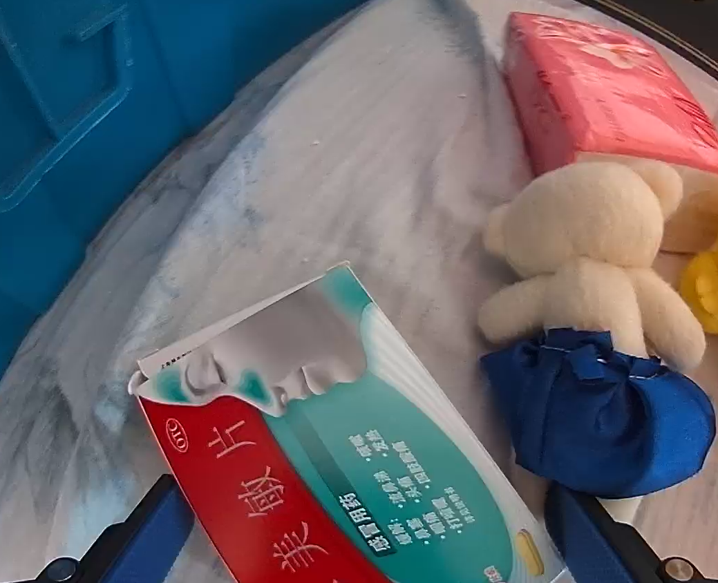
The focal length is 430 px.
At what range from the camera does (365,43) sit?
0.663 feet

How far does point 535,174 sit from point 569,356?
3.93 inches

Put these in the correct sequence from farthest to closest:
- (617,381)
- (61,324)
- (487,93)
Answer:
(487,93)
(61,324)
(617,381)

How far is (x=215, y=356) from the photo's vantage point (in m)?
0.109

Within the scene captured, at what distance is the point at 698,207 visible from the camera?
12.3 cm

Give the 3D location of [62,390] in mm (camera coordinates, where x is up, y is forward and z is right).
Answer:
(-30, 118, -103)

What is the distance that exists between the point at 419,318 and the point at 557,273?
0.046m

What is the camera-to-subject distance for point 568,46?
0.154 meters

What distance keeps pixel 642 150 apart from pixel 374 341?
0.113m

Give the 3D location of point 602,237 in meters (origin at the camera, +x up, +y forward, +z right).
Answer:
(0.017, 0.103, 0.067)

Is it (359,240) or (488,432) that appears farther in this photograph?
(359,240)

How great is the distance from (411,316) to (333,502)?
6.4 centimetres

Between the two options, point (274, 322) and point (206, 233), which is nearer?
point (274, 322)

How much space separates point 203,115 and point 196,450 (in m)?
0.147

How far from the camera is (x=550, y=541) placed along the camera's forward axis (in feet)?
0.280

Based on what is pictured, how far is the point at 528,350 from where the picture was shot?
0.342 ft

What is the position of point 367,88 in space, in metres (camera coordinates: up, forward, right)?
(0.096, 0.183, 0.003)

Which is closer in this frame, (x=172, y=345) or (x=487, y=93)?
(x=172, y=345)

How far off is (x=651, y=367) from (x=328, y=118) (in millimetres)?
150

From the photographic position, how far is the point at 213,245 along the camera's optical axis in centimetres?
13.4

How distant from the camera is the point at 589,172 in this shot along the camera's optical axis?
110 mm

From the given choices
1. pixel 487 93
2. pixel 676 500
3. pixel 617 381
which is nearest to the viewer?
pixel 617 381

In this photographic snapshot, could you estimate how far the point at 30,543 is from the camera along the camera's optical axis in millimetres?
92
